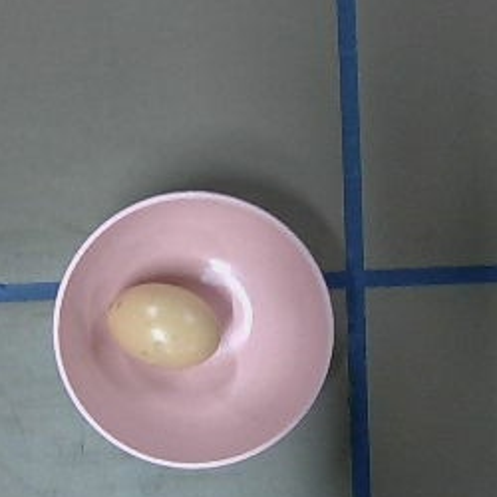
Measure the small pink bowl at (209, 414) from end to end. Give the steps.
Actual size ~ 13.5 cm
Edge pixels: (54, 331), (332, 331)
Size in the image = 332 - 54 = 278 px
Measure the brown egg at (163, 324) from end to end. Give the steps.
Actual size ~ 5.6 cm
Edge pixels: (115, 300), (213, 349)
Size in the image = sqrt((213 - 115)**2 + (349 - 300)**2) = 110 px
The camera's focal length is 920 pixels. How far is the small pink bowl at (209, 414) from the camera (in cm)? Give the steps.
Depth = focal length * actual size / size in the image = 920 * 13.5 / 278 = 44.7 cm
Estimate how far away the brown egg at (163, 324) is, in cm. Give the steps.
Depth = focal length * actual size / size in the image = 920 * 5.6 / 110 = 46.8 cm
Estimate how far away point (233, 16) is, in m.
0.489
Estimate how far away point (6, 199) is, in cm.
49.3
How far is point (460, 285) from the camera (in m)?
0.500
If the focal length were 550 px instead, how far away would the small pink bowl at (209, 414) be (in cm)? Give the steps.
Depth = focal length * actual size / size in the image = 550 * 13.5 / 278 = 26.7 cm
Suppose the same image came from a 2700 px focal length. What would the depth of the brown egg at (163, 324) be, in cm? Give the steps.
Depth = focal length * actual size / size in the image = 2700 * 5.6 / 110 = 137.5 cm
